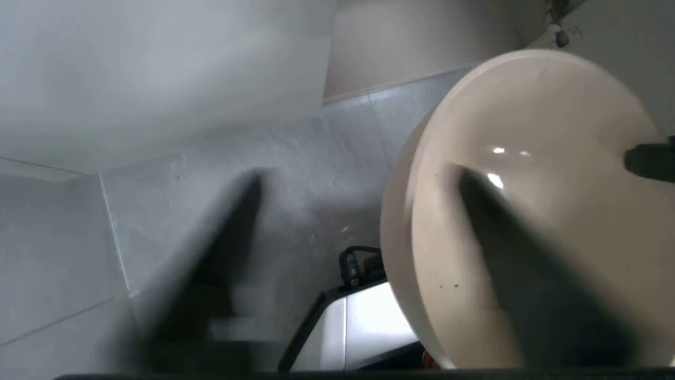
Range to the surface at column 454, row 341? Answer: 0.117 m.
Need the farther of the surface at column 373, row 158 and the bowl at pixel column 548, row 190 from the camera. Write "None" for anything that's not in the picture. Answer: The surface at column 373, row 158.
